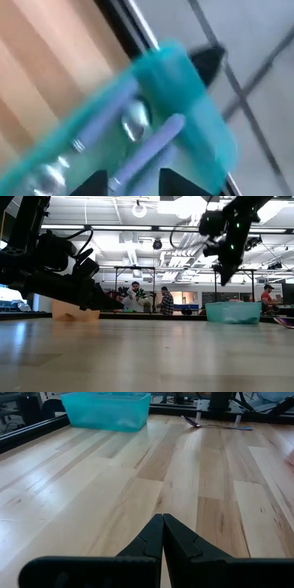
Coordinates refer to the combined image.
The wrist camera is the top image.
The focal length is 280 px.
Operator: how much up/down does the arm need to go, in the gripper frame, to face the teal tray located at (189, 91) straight on
Robot: Up 8 millimetres
Operator: What is the projected distance from the fingertips to the teal tray located at (189, 91) along the approach direction?
Robot: 134 millimetres
Operator: right of the claw: the teal tray located at (189, 91)? True or false?
Robot: True
